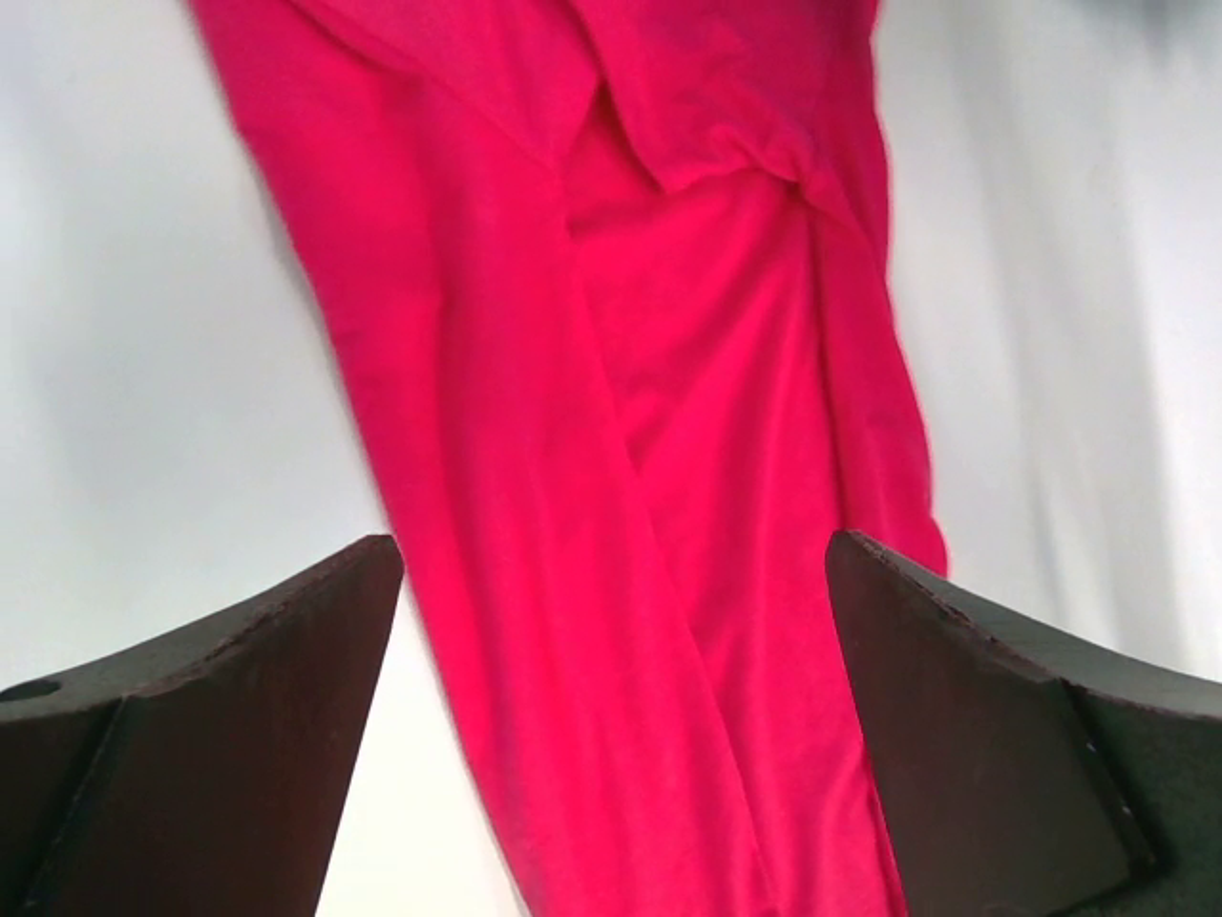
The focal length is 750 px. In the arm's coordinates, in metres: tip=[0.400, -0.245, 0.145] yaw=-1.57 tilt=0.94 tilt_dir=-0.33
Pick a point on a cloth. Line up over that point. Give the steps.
Cloth: pixel (587, 224)
Going straight down, the gripper lands at: (473, 512)
Offset right in the picture ≈ 0.043 m
Offset up in the picture ≈ 0.106 m
Picture right, in the arm's axes = (cos(yaw), sin(yaw)) = (cos(-1.57), sin(-1.57)) = (0.001, -1.000)
Picture up, in the arm's axes = (-sin(yaw), cos(yaw)) = (1.000, 0.001)
Move = offset right × picture right + offset up × picture up = 0.043 × (0.001, -1.000) + 0.106 × (1.000, 0.001) = (0.106, -0.043) m
New position = tip + move = (0.400, -0.245) + (0.106, -0.043) = (0.506, -0.288) m
Length of the move = √(0.106² + (-0.043)²) = 0.114 m
Lined up already (within 0.02 m)? 0.114 ≥ 0.02, so no
